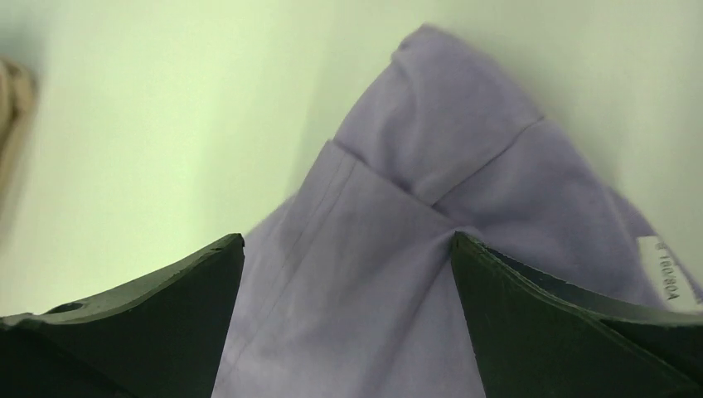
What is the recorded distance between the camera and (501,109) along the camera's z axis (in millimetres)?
140

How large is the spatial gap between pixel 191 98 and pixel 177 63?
0.032m

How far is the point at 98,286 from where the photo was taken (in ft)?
0.764

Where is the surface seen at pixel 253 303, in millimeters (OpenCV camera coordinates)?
(-48, 51, 176)

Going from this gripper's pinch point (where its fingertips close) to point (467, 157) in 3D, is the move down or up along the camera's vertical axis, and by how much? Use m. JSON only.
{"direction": "up", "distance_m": 0.034}

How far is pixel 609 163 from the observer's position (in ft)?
0.442

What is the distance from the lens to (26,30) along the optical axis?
32.7cm

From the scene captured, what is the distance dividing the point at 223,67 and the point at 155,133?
6.4 centimetres

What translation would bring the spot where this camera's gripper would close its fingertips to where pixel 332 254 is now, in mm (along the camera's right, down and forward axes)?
(-7, 7, 12)

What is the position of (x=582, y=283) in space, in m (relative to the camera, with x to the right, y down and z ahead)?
(0.080, 0.028, 0.121)

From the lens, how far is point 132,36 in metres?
0.263

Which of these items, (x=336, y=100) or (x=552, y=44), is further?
(x=336, y=100)

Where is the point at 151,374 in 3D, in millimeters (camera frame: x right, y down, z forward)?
(-45, 40, 81)

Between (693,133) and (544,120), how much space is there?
5.0 cm

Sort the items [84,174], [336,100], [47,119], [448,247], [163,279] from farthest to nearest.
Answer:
[47,119], [84,174], [336,100], [448,247], [163,279]

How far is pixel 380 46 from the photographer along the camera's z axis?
18.1 centimetres

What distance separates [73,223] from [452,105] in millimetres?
268

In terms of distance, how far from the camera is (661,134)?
5.12 inches

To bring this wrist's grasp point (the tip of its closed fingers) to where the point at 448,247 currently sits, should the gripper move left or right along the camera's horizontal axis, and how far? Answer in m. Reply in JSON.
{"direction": "right", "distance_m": 0.041}

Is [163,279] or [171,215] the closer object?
[163,279]

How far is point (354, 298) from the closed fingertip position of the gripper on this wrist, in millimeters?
27

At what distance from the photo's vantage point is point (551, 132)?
0.132 m

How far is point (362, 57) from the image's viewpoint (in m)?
0.183

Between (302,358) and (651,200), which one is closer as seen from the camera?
(651,200)

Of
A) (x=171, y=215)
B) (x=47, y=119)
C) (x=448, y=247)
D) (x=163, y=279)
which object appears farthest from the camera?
(x=47, y=119)

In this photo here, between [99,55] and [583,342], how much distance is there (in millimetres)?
347
